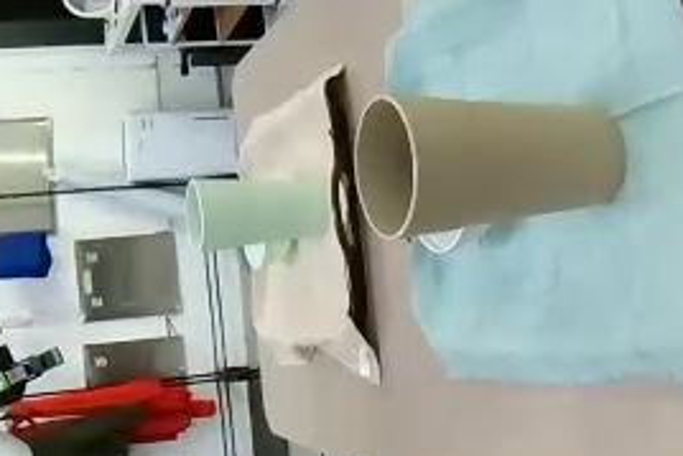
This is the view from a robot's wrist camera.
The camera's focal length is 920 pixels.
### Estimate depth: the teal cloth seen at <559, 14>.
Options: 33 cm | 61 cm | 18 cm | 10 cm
61 cm

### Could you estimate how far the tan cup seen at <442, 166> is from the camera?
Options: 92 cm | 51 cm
51 cm

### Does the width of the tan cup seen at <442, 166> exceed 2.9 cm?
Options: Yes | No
Yes

